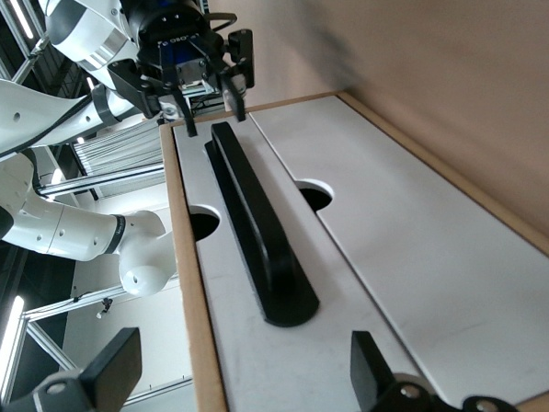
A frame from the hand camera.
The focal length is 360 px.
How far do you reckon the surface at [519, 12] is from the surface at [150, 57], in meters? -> 0.282
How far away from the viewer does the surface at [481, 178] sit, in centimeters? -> 23.7
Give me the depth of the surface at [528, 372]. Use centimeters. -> 14.4
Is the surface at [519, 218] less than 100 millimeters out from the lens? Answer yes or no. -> no
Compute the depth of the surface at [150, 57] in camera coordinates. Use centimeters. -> 32.5
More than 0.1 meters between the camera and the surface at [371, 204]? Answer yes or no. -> yes
